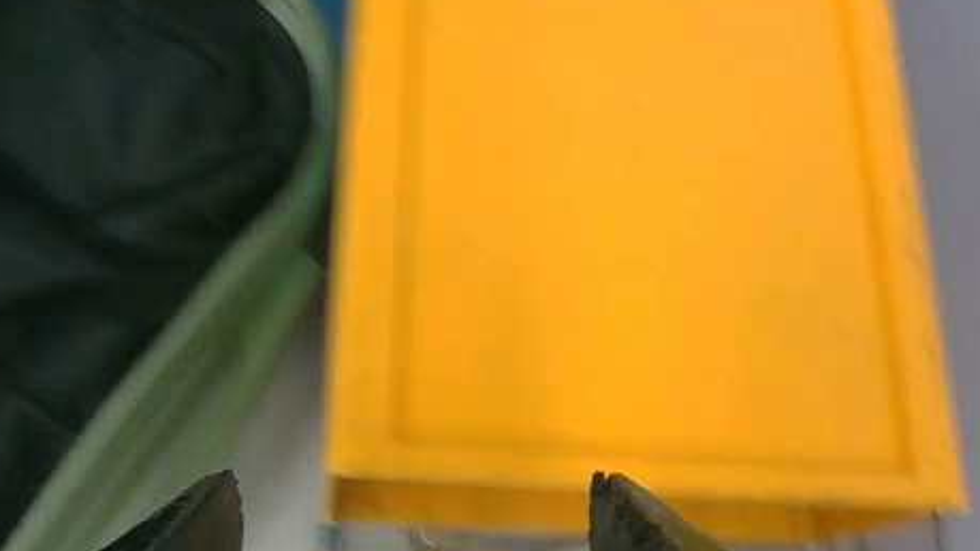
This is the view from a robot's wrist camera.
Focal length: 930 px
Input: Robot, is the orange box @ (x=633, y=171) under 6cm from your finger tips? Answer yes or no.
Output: no
